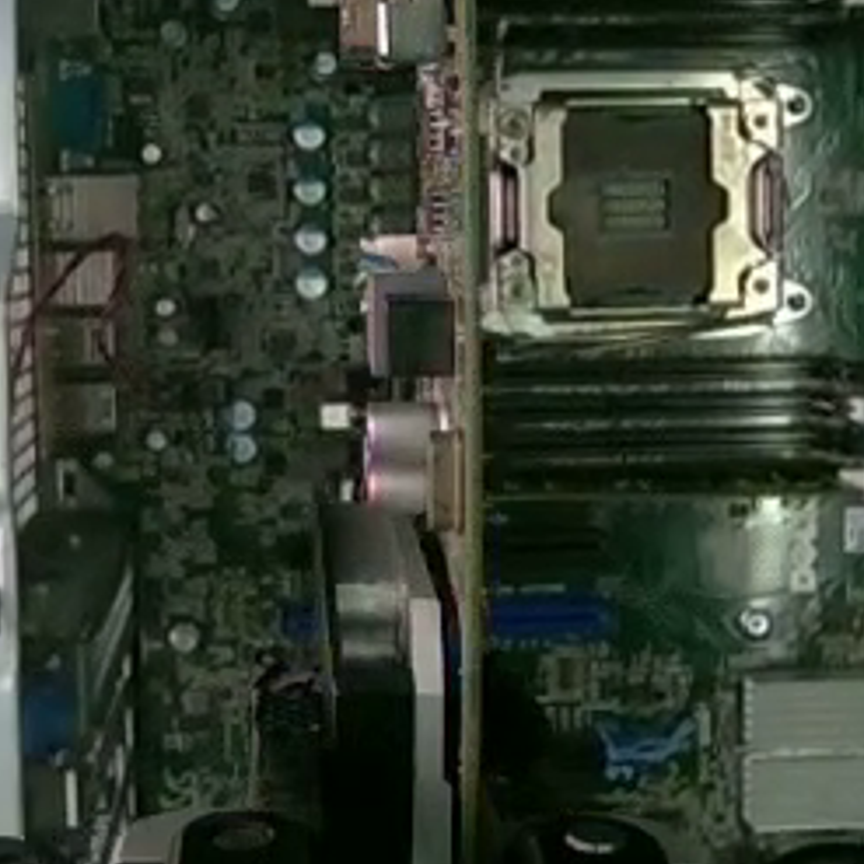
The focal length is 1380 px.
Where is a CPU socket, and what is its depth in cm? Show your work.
Pixel: (638, 180)
Endpoints: (647, 75), (647, 330)
Size in pixels = 330 - 75 = 255 px
Real size ≈ 7.2 cm
Depth = focal length · real size / size in pixels = 1380 · 7.2 / 255 = 39.0 cm
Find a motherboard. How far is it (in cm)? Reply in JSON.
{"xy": [795, 201], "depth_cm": 39.2}
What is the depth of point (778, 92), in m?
0.39
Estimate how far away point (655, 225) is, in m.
0.39
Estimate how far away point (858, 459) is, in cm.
38.6
